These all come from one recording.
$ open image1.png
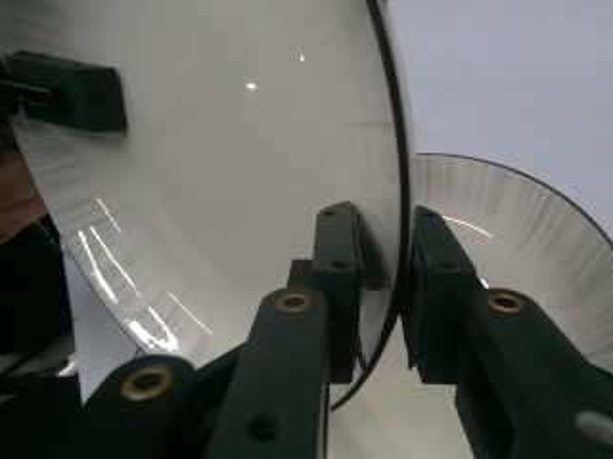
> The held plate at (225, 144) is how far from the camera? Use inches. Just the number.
5.9
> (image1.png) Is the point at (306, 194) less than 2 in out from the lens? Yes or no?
No
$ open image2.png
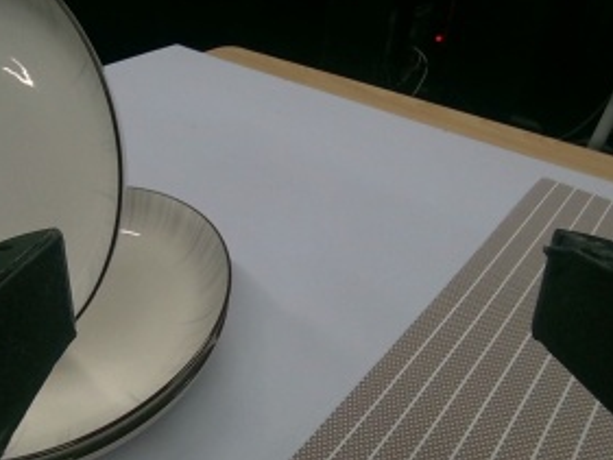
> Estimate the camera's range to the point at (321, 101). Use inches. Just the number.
19.9
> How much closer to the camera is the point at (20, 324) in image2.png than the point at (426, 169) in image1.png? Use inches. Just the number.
4.6
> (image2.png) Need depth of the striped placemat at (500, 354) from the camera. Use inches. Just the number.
9.8
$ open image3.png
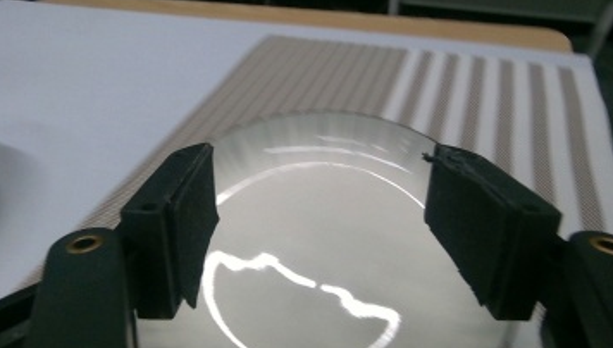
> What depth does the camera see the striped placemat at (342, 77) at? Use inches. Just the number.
12.7
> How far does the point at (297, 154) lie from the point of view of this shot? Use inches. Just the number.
9.2
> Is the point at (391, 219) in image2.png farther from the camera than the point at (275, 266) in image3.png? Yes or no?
Yes
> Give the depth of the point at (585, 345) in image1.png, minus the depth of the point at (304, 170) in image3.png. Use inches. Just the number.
-4.5
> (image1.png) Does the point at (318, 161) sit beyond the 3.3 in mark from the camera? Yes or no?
Yes
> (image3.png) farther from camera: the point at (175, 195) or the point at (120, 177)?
point at (120, 177)
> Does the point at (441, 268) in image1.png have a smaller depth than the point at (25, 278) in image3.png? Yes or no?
Yes
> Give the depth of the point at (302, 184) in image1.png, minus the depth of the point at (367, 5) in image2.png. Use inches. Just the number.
-52.3
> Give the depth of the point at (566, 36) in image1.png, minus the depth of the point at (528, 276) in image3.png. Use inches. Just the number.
8.6
